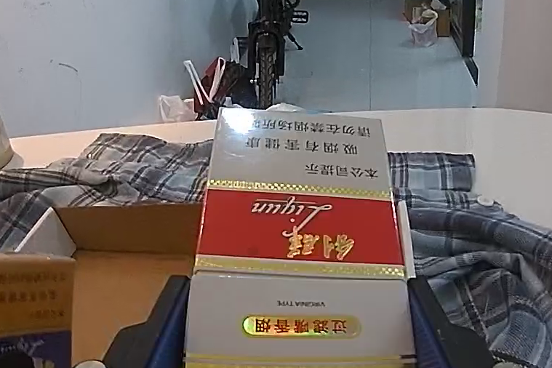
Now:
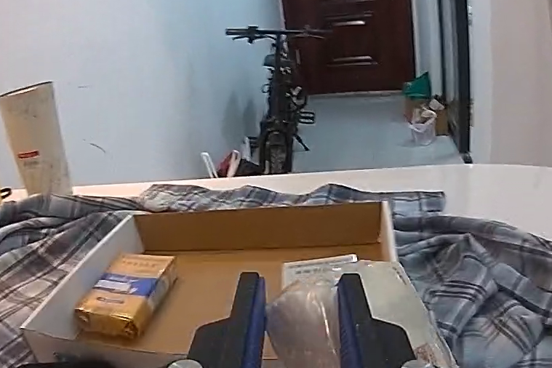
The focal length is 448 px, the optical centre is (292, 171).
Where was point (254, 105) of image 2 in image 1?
[243, 3]
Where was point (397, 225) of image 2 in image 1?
[413, 223]
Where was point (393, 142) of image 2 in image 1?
[391, 42]
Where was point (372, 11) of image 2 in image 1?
out of view
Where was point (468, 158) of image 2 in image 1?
[471, 66]
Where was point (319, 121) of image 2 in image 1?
[313, 18]
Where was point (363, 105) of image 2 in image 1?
[359, 1]
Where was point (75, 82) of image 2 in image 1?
[33, 0]
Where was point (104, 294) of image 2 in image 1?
hidden
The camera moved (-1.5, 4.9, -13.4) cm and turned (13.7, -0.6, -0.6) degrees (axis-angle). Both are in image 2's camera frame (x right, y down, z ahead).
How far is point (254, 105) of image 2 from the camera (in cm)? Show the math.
Match in image 1: (243, 3)
Lens distortion: too large to triangulate
Estimated depth: about 305.4 cm
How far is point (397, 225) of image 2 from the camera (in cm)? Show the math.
Match in image 1: (413, 223)
Lens distortion: small
Without the rotation = (413, 223) rotated by (-13.7, 0.6, 0.6) degrees = (424, 339)
Shift in y = 339 - 225 = 114 px
Pixels from centre = 339 - 171 = 168 px
Depth = (focal length * move down - pixels from centre * move ahead) / shift = (448 * 4.9 - 168 * (-13.4)) / 114 = (2195.2 - (-2251.2)) / 114 = 4446.4 / 114 = 39.0 cm
